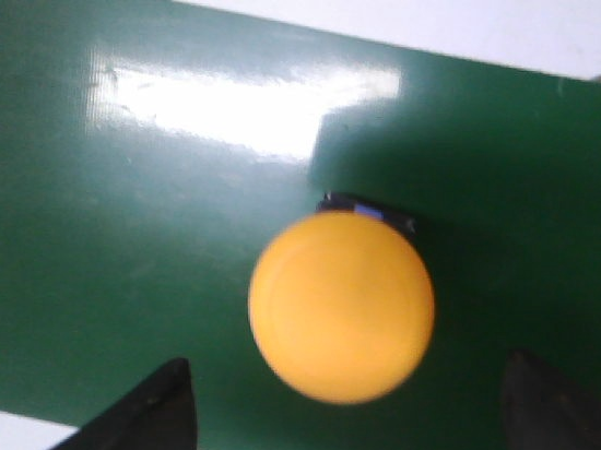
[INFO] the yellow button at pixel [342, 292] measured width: 4.1 cm.
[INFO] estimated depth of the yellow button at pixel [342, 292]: 11.7 cm.
